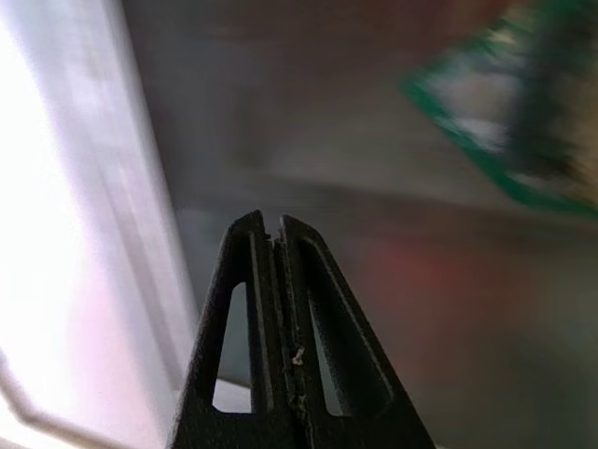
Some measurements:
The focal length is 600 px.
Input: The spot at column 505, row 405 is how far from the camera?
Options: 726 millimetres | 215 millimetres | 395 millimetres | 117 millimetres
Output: 395 millimetres
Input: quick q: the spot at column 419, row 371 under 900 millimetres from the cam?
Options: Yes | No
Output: Yes
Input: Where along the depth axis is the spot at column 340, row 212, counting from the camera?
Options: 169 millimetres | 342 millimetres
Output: 342 millimetres
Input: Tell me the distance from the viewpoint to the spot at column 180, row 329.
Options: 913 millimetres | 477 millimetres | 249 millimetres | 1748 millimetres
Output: 477 millimetres
